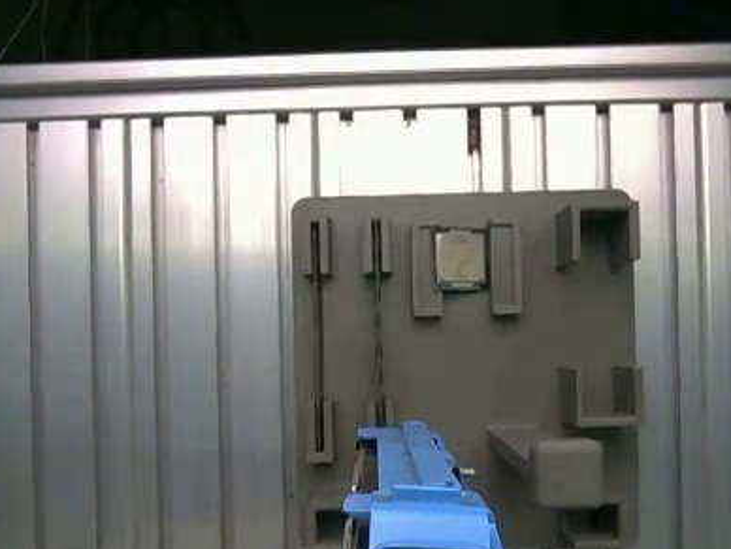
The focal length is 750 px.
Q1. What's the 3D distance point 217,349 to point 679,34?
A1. ~46 inches

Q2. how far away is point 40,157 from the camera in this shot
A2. ~19 inches

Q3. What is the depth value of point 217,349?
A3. ~18 inches

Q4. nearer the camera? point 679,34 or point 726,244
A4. Point 726,244

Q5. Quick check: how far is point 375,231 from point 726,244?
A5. ~9 inches

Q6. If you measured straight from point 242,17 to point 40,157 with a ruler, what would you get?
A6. ~38 inches

